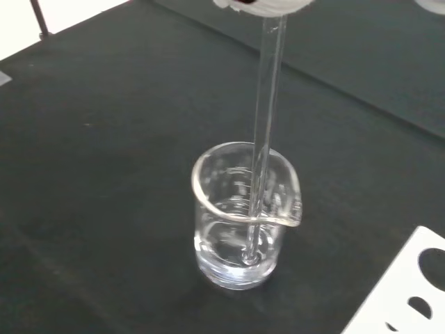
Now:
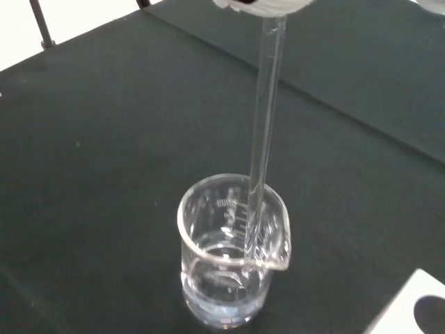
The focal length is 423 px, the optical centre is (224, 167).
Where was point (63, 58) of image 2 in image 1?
[67, 44]
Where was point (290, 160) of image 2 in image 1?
[293, 136]
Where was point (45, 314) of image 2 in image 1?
[66, 282]
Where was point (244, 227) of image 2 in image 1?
[252, 193]
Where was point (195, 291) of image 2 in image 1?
[211, 253]
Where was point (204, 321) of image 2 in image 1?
[219, 284]
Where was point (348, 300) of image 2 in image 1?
[353, 263]
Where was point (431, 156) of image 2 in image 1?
[428, 130]
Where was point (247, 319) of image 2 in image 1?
[260, 281]
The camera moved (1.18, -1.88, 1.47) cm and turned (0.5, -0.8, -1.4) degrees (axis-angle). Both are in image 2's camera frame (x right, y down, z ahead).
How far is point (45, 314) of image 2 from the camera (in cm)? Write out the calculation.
In image 1: (66, 282)
Lens distortion: small
With the camera's turn undone = (66, 282) rotated by (-0.5, 0.8, 1.4) degrees = (70, 282)
Parallax in y = 282 - 314 = -32 px
Pixels from centre = 282 - 167 = 115 px
Depth = (focal length * move down - pixels from centre * move ahead) / parallax = (423 * (-1.88) - 115 * 1.47) / (-32) = (-795.24 - 169.05) / (-32) = -964.29 / (-32) = 30.1 cm
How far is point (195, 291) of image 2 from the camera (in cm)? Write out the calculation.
In image 1: (211, 253)
Lens distortion: small
With the camera's turn undone = (211, 253) rotated by (-0.5, 0.8, 1.4) degrees = (215, 257)
Parallax in y = 257 - 291 = -34 px
Pixels from centre = 257 - 167 = 90 px
Depth = (focal length * move down - pixels from centre * move ahead) / parallax = (423 * (-1.88) - 90 * 1.47) / (-34) = (-795.24 - 132.3) / (-34) = -927.54 / (-34) = 27.3 cm
